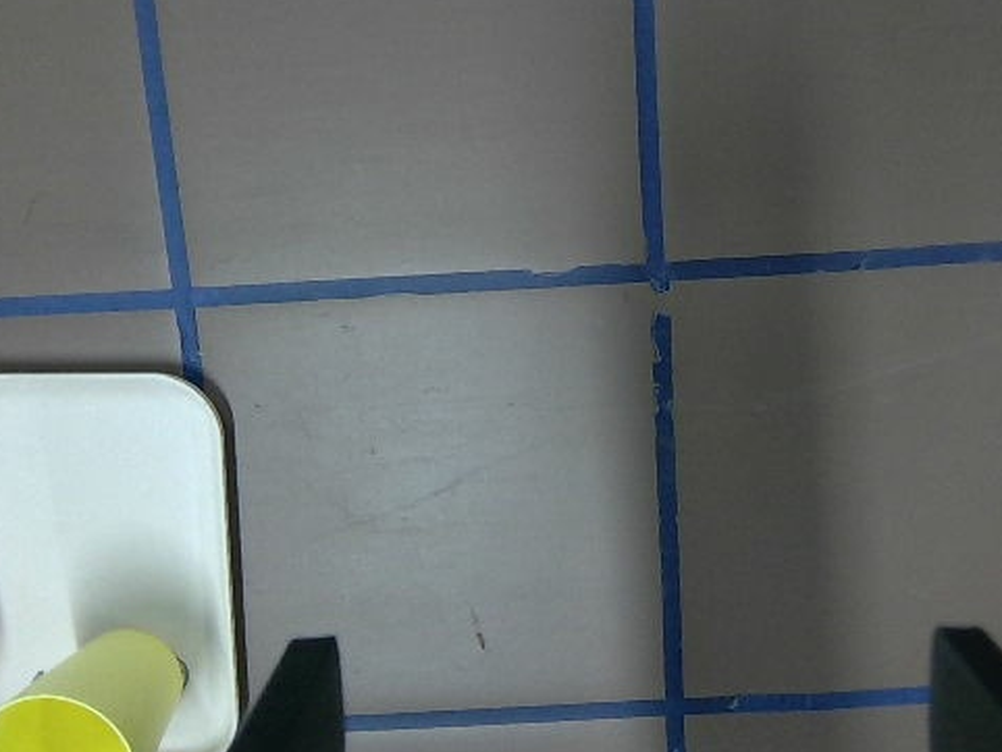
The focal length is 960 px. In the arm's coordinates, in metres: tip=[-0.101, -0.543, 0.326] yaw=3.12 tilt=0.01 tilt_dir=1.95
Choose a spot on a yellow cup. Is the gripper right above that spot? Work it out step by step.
Yellow cup: pixel (86, 728)
Where the gripper would land: (584, 341)
Error right in the image ≈ -0.252 m
Error up in the image ≈ -0.182 m
Image right, in the arm's axes = (cos(yaw), sin(yaw)) = (cos(3.12), sin(3.12)) = (-1.000, 0.022)
Image up, in the arm's axes = (-sin(yaw), cos(yaw)) = (-0.022, -1.000)
Move = error right × image right + error up × image up = -0.252 × (-1.000, 0.022) + (-0.182) × (-0.022, -1.000) = (0.256, 0.176) m
New position = tip + move = (-0.101, -0.543) + (0.256, 0.176) = (0.155, -0.367) m
Distance to move = √(0.256² + 0.176²) = 0.311 m
Lined up (within 0.02 m)? 0.311 ≥ 0.02, so no
